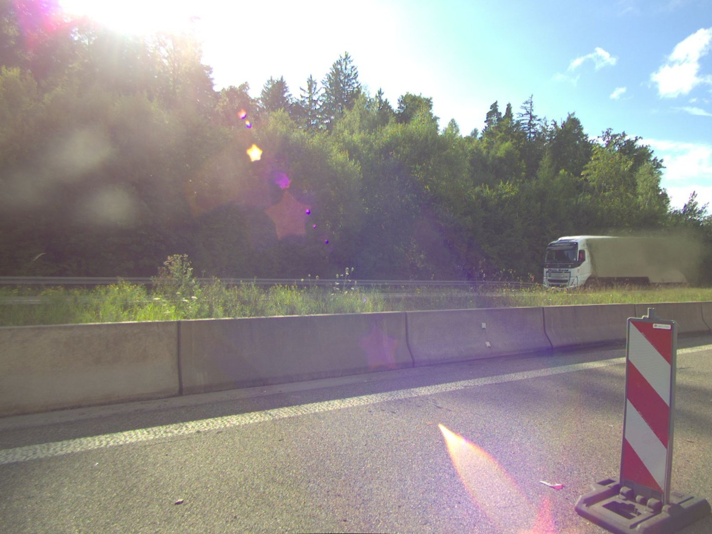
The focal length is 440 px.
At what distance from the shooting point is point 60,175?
872 inches

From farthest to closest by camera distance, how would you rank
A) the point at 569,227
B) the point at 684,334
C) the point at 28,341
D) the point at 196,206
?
the point at 569,227 > the point at 196,206 > the point at 684,334 > the point at 28,341

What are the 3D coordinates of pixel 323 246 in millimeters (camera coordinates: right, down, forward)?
(-2199, -1349, 29770)

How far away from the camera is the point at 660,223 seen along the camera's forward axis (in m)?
51.9

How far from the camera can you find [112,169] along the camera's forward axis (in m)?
22.8

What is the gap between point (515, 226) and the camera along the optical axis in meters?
41.7

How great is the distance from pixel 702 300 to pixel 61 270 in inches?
1077

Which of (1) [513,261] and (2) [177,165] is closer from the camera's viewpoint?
(2) [177,165]

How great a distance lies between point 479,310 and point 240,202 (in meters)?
20.8

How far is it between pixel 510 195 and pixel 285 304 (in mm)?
41430

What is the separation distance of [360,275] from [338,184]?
6.58 metres

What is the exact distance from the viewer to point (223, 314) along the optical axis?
614cm

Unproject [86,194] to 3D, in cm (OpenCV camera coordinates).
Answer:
(-1414, -366, 2273)

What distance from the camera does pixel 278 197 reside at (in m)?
29.4

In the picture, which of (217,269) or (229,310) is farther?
(217,269)

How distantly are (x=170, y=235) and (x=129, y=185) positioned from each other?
10.9 feet

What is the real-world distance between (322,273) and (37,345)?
26612 mm

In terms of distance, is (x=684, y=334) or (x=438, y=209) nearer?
(x=684, y=334)

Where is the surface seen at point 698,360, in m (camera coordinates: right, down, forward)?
(5.95, 1.55, 7.72)

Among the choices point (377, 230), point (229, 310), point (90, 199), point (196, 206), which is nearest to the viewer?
point (229, 310)

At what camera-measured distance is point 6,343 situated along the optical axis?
4422 millimetres

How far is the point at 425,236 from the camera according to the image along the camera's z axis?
3480 cm

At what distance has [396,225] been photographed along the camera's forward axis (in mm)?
34585
